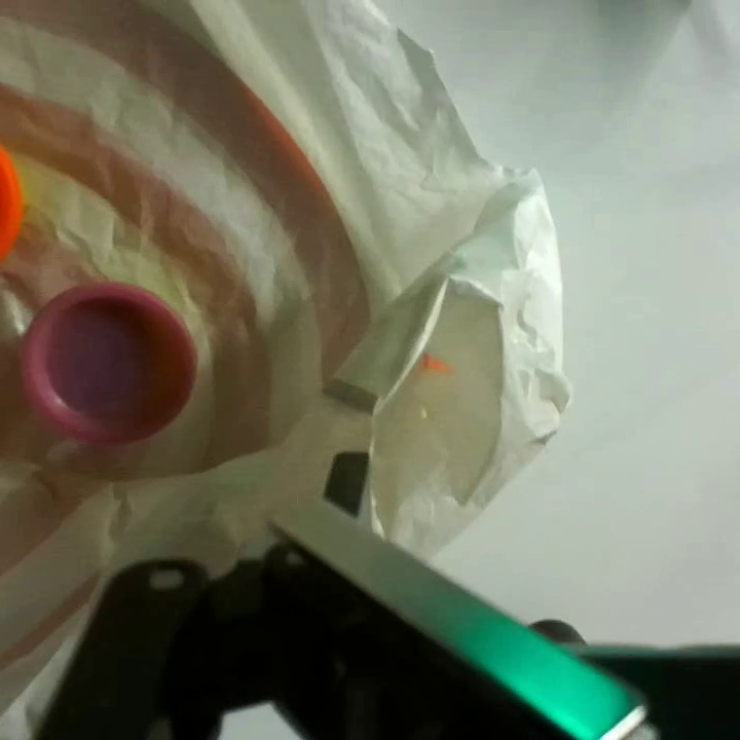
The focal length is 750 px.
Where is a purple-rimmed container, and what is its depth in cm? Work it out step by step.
Position in the image: (107, 356)
Edges: (108, 283), (108, 444)
Apparent size = 444 - 283 = 161 px
Physical size ≈ 5.1 cm
Depth = focal length × physical size / apparent size = 750 × 5.1 / 161 = 23.8 cm
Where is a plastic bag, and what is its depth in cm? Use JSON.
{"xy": [258, 178], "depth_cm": 28.3}
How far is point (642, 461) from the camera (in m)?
0.36
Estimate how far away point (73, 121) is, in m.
0.26
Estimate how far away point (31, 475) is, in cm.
26.8
